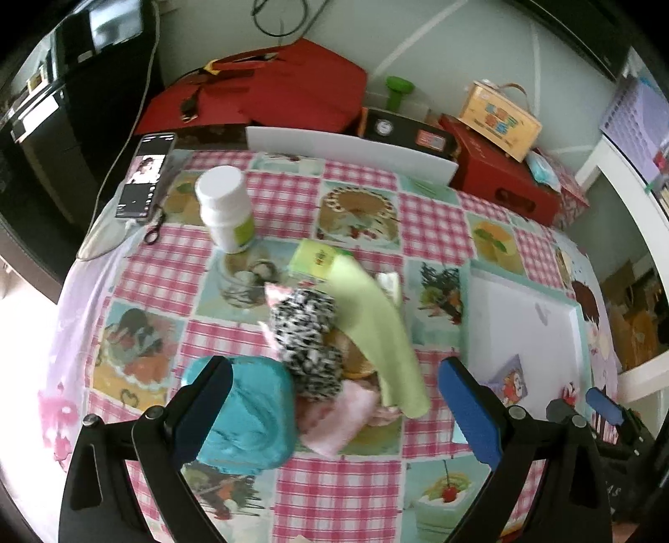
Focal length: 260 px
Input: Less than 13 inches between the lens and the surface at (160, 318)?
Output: Yep
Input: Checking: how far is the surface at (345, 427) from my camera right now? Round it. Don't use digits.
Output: Seven inches
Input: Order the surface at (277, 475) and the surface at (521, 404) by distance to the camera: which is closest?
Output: The surface at (277, 475)
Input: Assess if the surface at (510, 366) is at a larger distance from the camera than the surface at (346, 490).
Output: Yep
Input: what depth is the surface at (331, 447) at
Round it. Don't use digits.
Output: Seven inches
